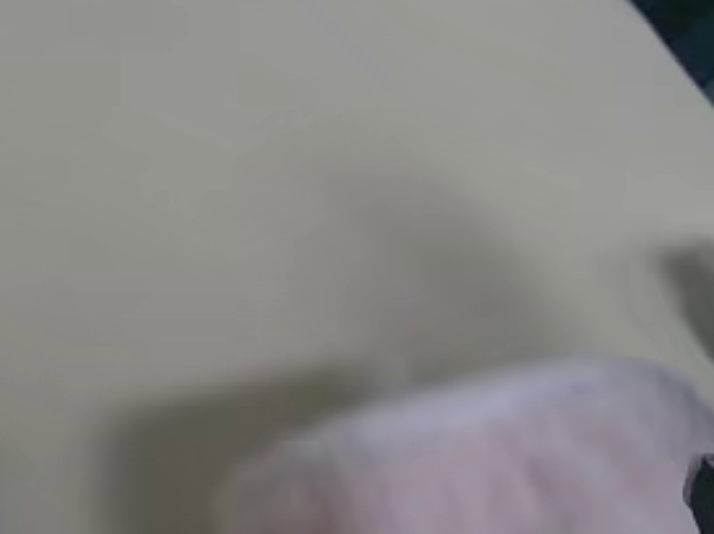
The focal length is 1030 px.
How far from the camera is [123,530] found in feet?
0.511

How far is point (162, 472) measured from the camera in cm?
17.0

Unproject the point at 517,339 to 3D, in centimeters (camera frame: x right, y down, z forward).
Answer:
(4.8, 2.3, 31.9)

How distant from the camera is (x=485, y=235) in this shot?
1.175 ft

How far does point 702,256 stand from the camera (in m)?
0.553

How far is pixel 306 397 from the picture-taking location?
0.216 meters

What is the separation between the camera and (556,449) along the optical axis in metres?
0.210

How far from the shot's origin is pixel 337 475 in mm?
164

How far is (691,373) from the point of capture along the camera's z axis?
428 millimetres

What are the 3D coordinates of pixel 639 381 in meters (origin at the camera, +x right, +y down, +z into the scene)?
(0.069, 0.029, 0.259)

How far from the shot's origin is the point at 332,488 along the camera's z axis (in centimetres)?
16.2
